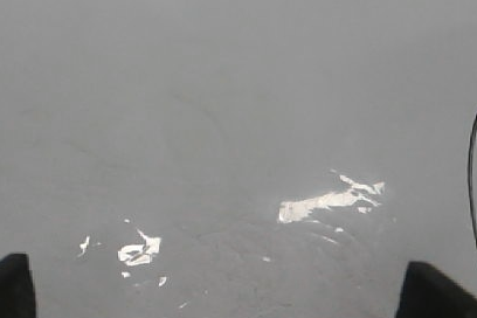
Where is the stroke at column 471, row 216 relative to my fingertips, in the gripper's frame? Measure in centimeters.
right: 11.9 cm; down: 5.9 cm; forward: 14.1 cm

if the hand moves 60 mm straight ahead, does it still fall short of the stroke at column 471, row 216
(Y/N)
Y

